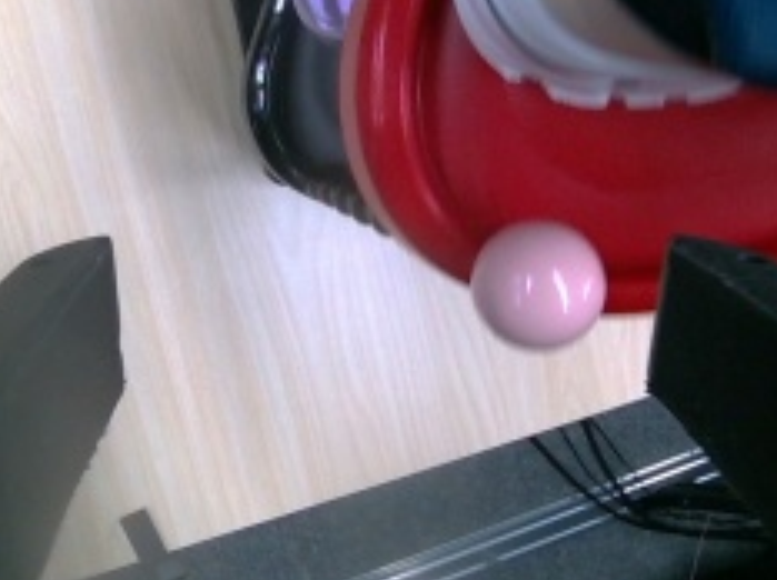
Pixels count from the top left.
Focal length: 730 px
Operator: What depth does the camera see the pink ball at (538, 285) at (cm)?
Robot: 16.6cm, roughly.
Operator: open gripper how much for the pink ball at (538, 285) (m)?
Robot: Close to 0.030m.
